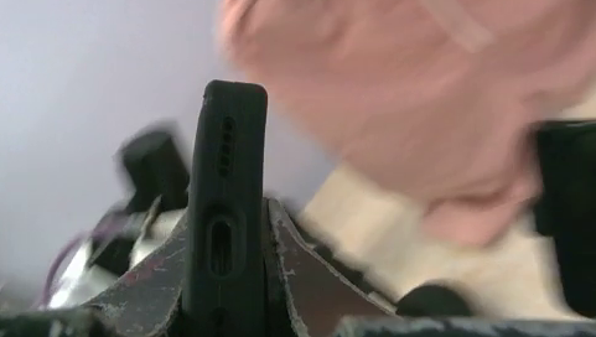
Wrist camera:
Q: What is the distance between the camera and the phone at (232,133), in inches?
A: Approximately 3.7 inches.
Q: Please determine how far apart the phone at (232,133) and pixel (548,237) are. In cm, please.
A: Approximately 34.0 centimetres.
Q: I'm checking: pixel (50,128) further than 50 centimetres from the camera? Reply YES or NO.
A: YES.
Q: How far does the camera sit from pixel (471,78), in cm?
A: Approximately 62.3 centimetres.
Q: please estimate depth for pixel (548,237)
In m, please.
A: Approximately 0.379 metres.
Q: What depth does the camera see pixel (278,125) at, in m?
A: Approximately 0.947 metres.
